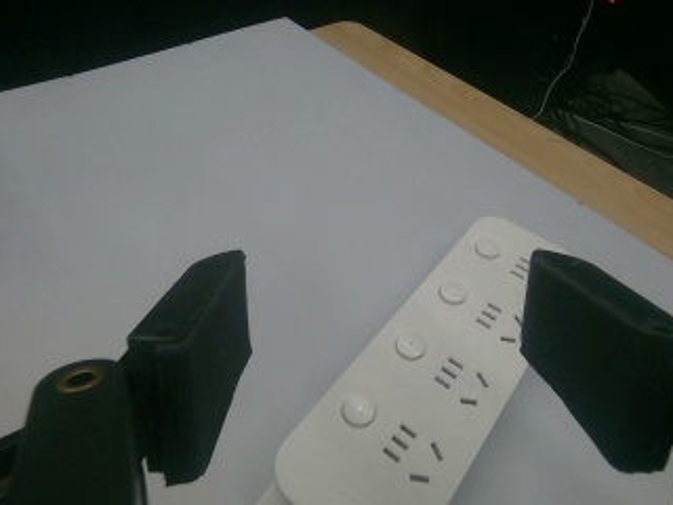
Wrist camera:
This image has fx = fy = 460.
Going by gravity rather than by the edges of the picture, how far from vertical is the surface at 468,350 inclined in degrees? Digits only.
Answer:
90
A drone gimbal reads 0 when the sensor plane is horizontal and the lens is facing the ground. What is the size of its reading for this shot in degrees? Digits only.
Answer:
41
